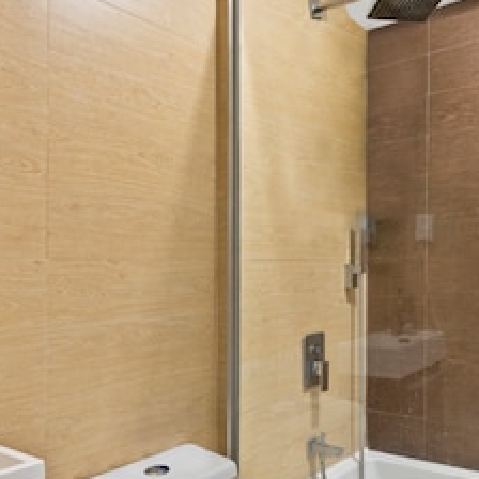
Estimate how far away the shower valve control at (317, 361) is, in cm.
189.3
